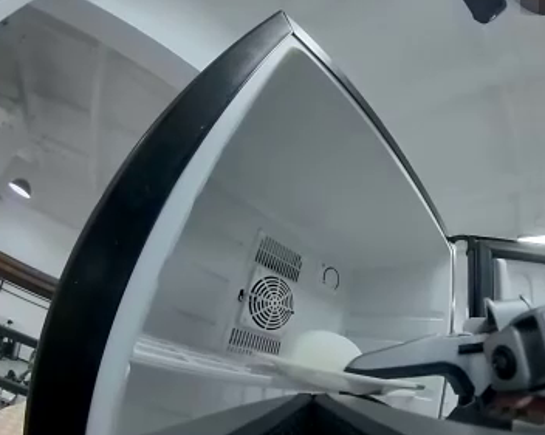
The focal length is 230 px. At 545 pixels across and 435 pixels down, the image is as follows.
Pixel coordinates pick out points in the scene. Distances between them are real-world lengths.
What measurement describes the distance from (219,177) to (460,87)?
2.907m

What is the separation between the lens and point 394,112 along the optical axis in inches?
97.52

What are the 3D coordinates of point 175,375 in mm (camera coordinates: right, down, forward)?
(-123, 179, 230)

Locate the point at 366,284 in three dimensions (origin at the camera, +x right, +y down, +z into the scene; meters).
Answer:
(0.177, 0.121, 0.406)

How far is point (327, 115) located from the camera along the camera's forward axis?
0.711ft

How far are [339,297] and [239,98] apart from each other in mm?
392

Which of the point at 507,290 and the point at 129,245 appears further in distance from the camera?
the point at 507,290

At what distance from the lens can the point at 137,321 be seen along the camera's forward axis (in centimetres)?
7.0

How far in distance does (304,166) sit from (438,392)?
34.5 centimetres

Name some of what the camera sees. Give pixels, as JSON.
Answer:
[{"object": "plate", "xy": [319, 352]}]

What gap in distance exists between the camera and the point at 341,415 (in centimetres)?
6.4

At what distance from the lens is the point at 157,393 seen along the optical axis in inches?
8.25

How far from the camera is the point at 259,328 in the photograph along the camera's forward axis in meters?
0.304

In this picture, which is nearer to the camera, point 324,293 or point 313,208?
point 313,208

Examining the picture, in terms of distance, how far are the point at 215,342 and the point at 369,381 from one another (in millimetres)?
207

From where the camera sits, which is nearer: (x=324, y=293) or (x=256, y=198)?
(x=256, y=198)

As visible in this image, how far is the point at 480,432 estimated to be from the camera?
0.035m

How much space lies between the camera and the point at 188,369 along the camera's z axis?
10.8 cm
